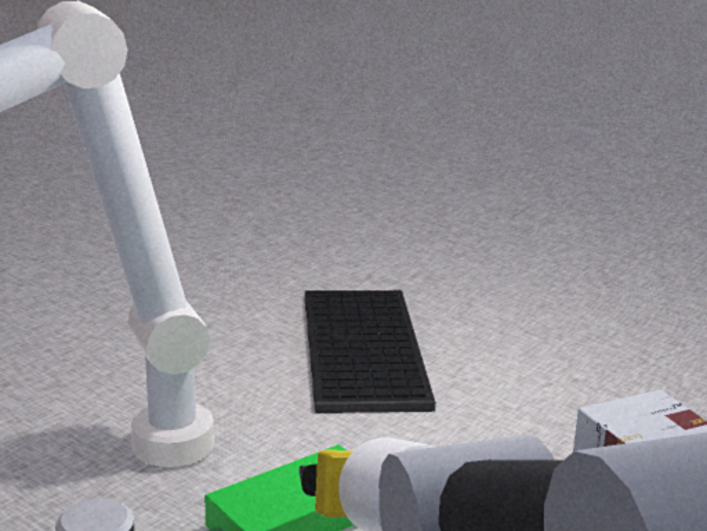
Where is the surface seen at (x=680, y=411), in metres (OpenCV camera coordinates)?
(0.223, 0.100, 0.736)

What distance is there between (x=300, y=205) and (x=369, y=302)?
43.4 centimetres

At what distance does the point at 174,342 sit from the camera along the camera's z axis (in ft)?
3.276

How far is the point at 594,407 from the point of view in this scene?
2.422ft

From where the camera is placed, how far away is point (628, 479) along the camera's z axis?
34.4cm

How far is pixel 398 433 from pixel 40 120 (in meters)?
1.393

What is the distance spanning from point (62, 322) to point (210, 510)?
0.483 metres

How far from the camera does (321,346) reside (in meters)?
1.261

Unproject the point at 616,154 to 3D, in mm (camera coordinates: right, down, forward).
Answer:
(516, -218, 2117)

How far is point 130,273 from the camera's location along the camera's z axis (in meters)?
0.977

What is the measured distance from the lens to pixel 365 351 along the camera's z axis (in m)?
1.258

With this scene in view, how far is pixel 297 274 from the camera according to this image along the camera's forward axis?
1.506 metres

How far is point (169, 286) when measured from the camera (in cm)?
98.9

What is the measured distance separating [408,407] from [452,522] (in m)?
0.569

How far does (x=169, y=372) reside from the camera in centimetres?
100.7

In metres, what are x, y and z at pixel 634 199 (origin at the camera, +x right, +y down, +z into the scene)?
(0.483, -0.113, 1.856)
